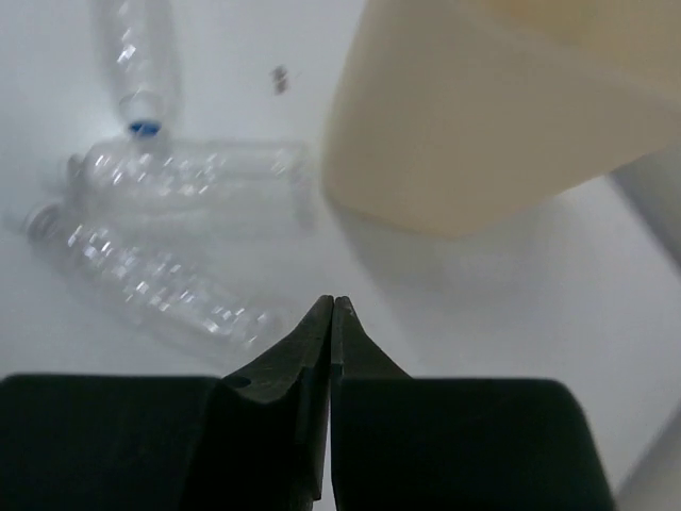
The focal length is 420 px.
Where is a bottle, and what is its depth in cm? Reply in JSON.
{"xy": [133, 29], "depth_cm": 40.3}
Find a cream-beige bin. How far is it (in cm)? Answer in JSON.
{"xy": [476, 109], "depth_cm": 22.6}
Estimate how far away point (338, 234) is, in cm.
40.9
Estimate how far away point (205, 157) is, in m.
0.391
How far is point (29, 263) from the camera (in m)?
0.330
